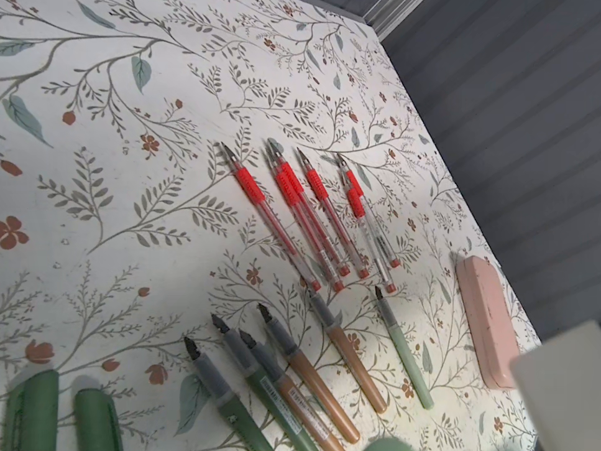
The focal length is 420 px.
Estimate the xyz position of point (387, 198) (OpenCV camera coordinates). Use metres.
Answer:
(0.111, -0.032, 0.512)

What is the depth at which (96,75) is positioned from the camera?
32.5 centimetres

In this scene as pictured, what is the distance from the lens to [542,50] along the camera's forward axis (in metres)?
0.617

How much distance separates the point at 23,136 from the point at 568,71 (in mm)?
681

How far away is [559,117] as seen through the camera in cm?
61.4

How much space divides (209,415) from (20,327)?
0.104 meters

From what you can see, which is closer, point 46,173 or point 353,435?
point 46,173

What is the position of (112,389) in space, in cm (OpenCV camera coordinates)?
(-9.5, 8.1, 24.0)

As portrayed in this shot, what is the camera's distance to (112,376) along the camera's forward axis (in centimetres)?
24.3

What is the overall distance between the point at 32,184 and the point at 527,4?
69.1 centimetres

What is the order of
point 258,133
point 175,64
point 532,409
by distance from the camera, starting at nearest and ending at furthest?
1. point 532,409
2. point 175,64
3. point 258,133

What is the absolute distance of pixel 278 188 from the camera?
39.4 cm

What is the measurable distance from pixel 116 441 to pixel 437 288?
376mm

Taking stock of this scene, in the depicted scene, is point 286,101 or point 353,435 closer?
point 353,435

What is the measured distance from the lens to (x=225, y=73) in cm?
41.7

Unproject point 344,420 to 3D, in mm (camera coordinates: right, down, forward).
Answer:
(35, 138, 308)

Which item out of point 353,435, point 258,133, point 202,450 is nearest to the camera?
point 202,450

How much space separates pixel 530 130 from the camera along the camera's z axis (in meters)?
0.647

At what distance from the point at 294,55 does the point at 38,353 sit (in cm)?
39.5

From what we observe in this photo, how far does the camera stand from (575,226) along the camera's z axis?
2.049ft

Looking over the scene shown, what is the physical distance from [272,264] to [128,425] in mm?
147

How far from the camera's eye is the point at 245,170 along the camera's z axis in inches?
14.26

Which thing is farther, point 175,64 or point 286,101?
point 286,101
